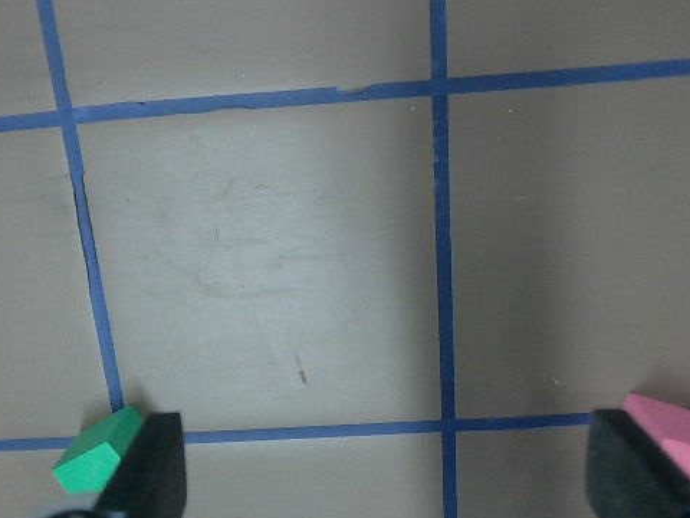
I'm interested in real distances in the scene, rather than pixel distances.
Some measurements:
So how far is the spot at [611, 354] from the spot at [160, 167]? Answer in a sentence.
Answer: From the spot at [611, 354] to the spot at [160, 167] it is 33.3 cm.
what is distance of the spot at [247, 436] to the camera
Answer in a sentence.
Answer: Seen from the camera, the spot at [247, 436] lies at a depth of 49.6 cm.
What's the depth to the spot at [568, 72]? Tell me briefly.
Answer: The depth of the spot at [568, 72] is 41.7 cm.
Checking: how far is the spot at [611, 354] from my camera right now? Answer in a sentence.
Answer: The spot at [611, 354] lies at roughly 47.0 cm from the camera.
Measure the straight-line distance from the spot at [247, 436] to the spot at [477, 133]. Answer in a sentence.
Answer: The estimated distance from the spot at [477, 133] to the spot at [247, 436] is 27.1 cm.
